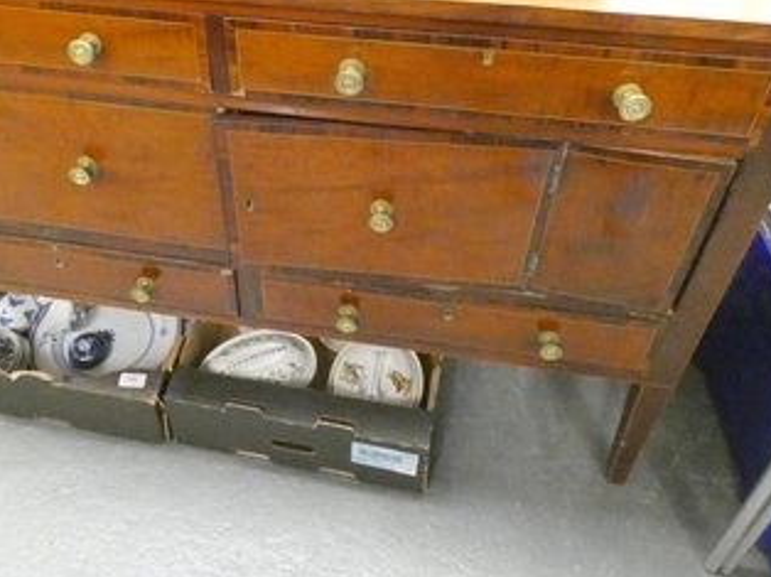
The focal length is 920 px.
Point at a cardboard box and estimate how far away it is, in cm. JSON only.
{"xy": [303, 421], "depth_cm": 124.9}
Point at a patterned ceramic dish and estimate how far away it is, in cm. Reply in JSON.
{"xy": [99, 340], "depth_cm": 142.4}
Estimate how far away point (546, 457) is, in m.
1.366
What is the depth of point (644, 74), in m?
0.878
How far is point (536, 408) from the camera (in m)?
1.435
